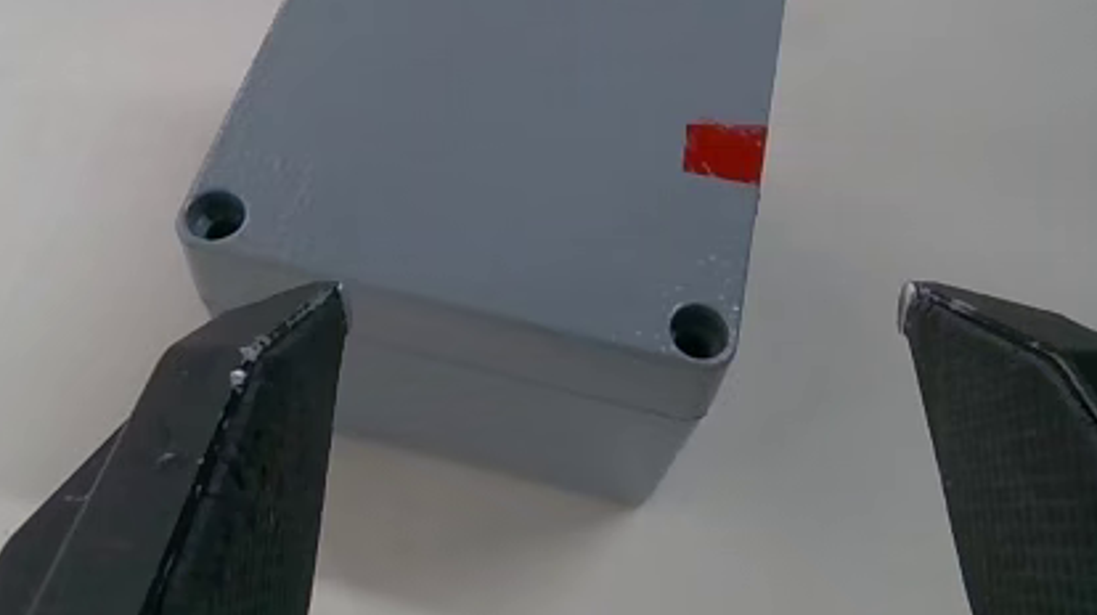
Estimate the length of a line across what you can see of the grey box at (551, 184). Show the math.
Actual span ≈ 7.1 cm
Edge pixels: (235, 105), (751, 234)
Span in pixels = sqrt((751 - 235)^2 + (234 - 105)^2) = 532 px
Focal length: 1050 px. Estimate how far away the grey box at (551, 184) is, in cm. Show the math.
Depth = focal length * actual span / span in pixels = 1050 * 7.1 / 532 = 14.0 cm
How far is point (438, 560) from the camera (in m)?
0.16
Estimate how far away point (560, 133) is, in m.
0.14
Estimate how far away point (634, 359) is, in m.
0.13
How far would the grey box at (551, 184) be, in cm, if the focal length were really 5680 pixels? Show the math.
Depth = focal length * actual span / span in pixels = 5680 * 7.1 / 532 = 75.8 cm
